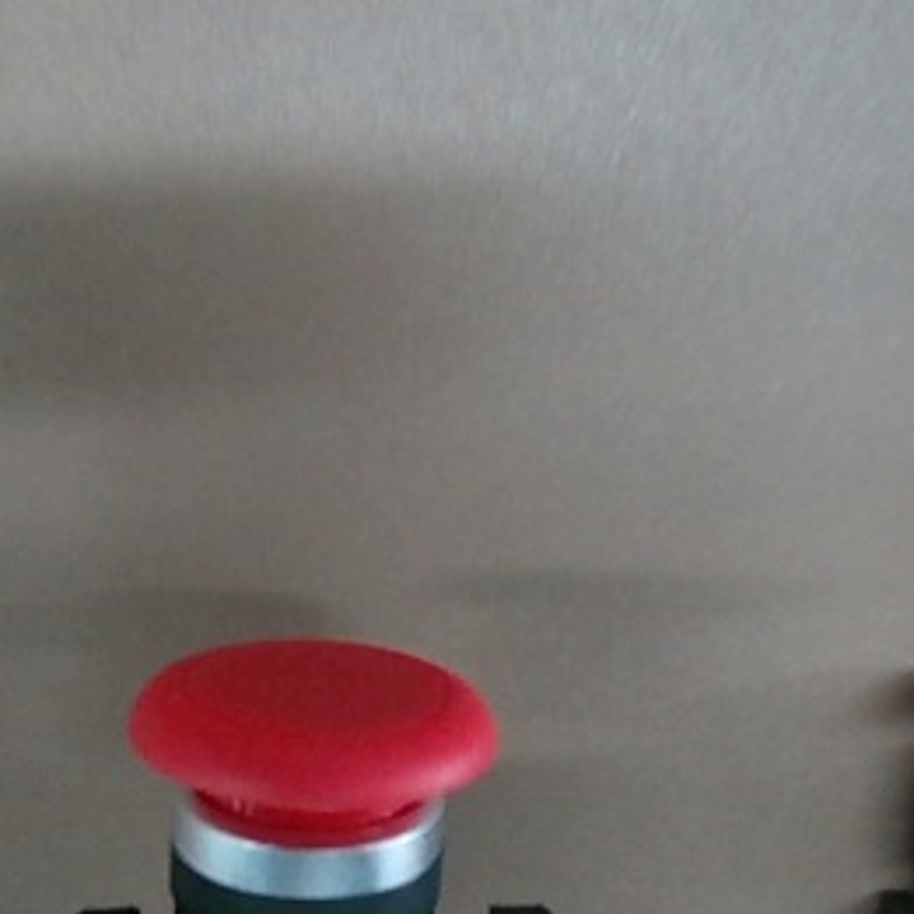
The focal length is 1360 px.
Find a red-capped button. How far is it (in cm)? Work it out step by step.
Location: (309, 740)
Edge pixels: (131, 742), (495, 742)
Apparent span = 495 - 131 = 364 px
Actual span ≈ 3.8 cm
Depth = focal length × actual span / apparent span = 1360 × 3.8 / 364 = 14.2 cm
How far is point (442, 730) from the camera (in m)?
0.141
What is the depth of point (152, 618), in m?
0.185
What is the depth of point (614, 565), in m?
0.186
